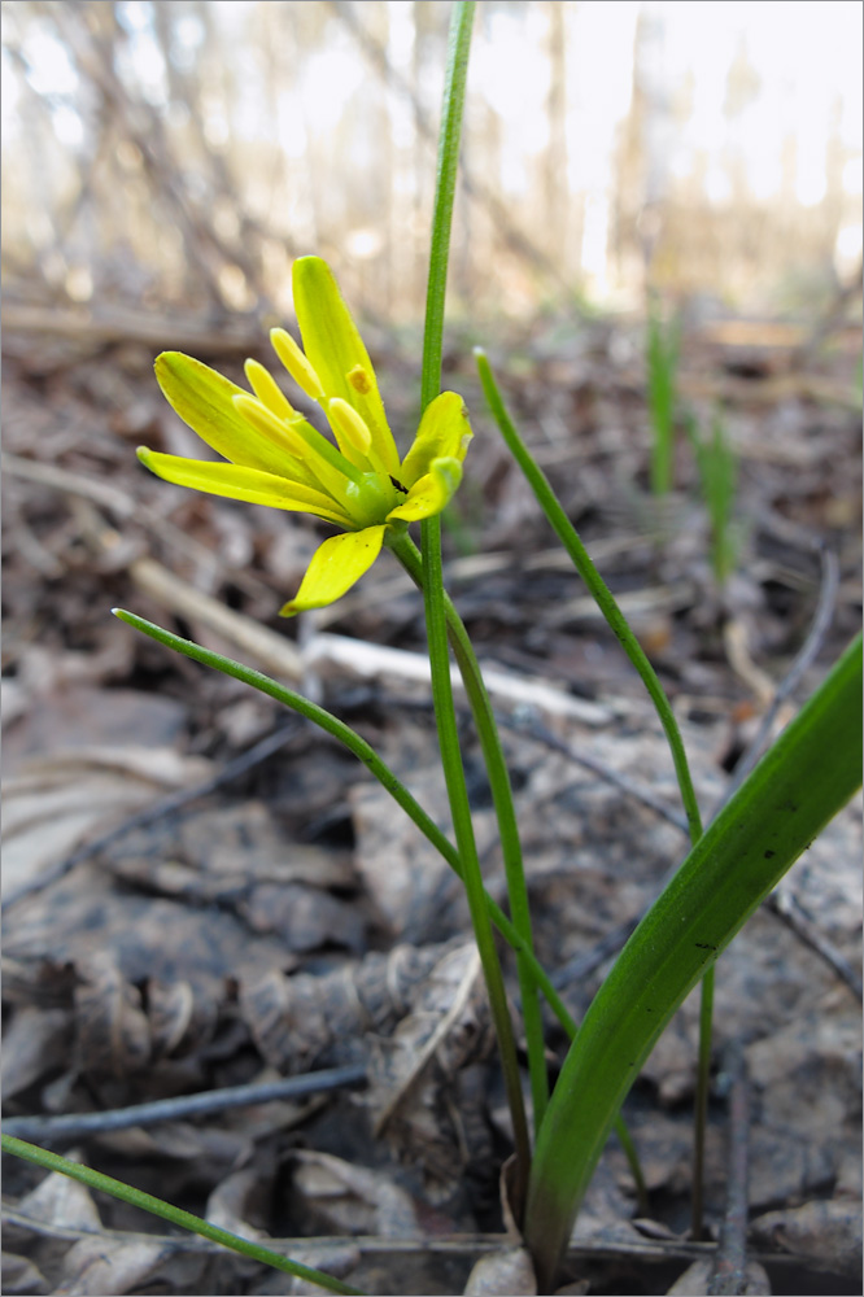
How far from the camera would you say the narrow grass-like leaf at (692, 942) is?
76 mm

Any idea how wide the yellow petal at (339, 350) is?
5 mm

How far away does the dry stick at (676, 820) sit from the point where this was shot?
142 mm

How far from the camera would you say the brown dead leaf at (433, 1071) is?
118 mm

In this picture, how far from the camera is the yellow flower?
84 mm

